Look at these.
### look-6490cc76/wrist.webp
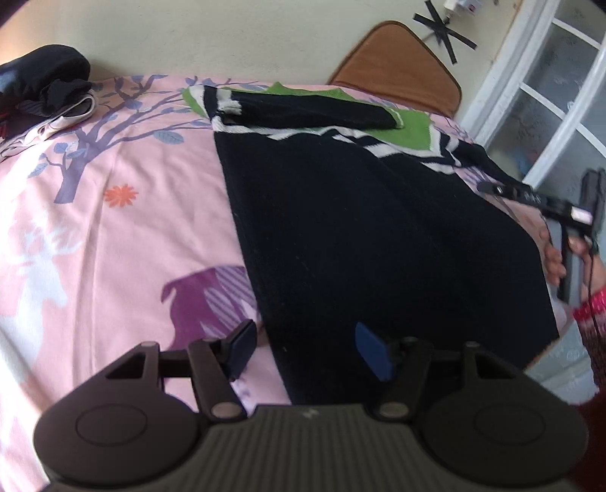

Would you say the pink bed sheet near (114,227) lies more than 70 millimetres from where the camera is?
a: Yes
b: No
a
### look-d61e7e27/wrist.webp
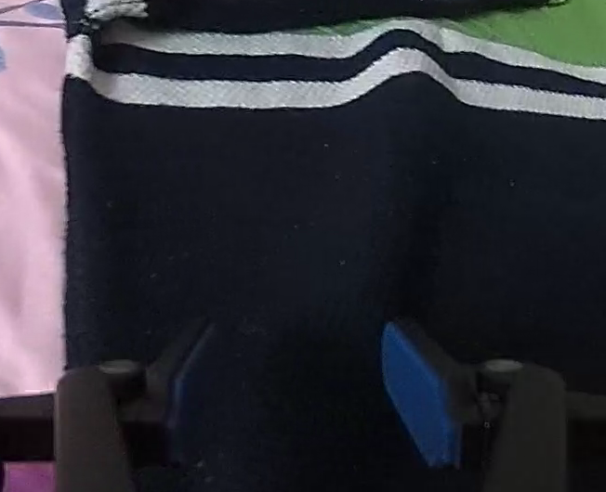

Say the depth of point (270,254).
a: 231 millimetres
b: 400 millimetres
a
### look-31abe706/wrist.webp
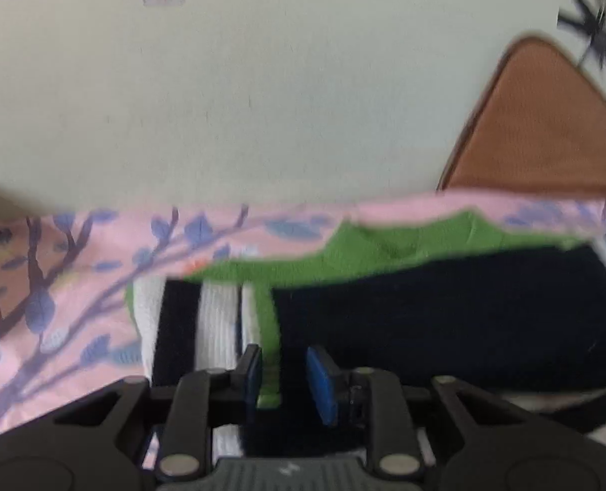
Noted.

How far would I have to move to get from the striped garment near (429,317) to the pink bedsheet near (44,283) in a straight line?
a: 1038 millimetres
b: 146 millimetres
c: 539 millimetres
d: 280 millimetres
d
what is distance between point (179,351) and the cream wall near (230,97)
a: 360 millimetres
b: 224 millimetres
b
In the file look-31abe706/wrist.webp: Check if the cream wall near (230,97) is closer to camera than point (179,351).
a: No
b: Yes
a
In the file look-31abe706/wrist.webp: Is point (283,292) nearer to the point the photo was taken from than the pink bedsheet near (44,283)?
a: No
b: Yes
b
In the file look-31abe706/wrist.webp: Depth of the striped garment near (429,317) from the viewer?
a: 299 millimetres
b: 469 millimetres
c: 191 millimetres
c
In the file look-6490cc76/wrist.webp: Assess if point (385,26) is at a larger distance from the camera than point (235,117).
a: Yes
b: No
a
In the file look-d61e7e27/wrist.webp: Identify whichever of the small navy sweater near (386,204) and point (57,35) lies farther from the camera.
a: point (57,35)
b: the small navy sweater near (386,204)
a
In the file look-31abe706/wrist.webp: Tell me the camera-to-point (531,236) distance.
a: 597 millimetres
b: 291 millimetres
b
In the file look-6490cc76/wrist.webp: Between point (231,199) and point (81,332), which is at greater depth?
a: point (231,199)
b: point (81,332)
a
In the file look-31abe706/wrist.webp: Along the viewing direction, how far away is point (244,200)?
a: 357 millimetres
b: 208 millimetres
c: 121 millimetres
a
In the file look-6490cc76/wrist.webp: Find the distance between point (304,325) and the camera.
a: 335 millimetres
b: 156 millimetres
b
